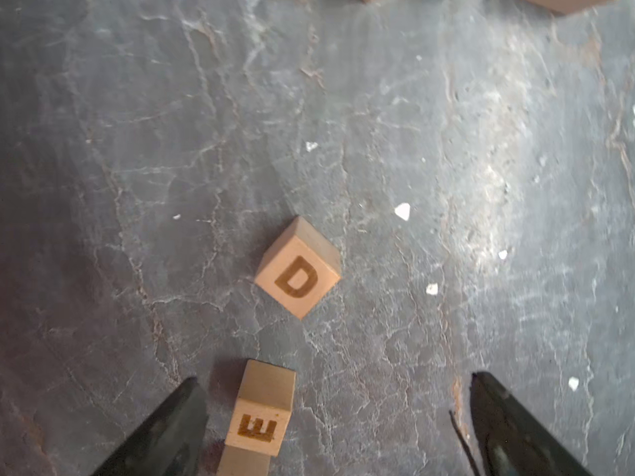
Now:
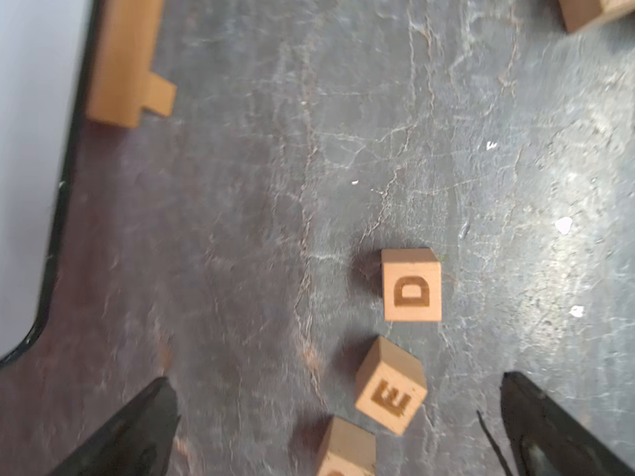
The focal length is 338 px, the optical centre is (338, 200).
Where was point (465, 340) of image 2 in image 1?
[334, 342]
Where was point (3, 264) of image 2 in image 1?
out of view
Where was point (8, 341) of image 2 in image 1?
out of view
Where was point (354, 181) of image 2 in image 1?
[175, 215]
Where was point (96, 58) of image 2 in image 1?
out of view
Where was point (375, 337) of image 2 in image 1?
[245, 362]
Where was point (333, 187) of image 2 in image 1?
[154, 227]
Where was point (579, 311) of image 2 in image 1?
[434, 289]
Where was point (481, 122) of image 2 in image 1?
[295, 122]
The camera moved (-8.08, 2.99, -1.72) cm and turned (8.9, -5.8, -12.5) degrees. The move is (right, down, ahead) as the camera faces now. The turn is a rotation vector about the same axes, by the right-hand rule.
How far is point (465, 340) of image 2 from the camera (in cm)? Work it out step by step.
Match in image 1: (334, 342)
Lens distortion: small, but non-square pixels can throw off triangulation
Depth by eye: about 20.6 cm
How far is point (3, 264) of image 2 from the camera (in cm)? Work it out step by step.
Match in image 1: out of view, so can't triangulate
Depth by eye: about 15.4 cm
